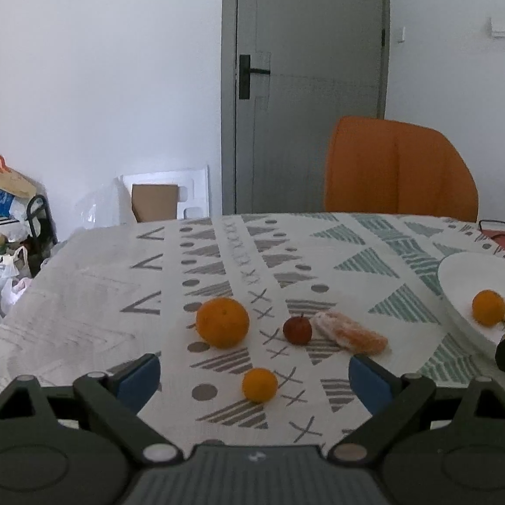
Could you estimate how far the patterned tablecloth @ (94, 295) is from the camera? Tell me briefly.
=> The patterned tablecloth is at a depth of 0.316 meters.
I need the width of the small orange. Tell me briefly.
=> The width of the small orange is 0.025 meters.
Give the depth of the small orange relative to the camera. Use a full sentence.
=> The distance between the camera and the small orange comes out to 0.211 meters.
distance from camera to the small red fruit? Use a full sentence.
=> The estimated depth of the small red fruit from the camera is 0.262 meters.
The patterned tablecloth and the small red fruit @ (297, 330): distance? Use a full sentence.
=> From the patterned tablecloth to the small red fruit it is 0.215 meters.
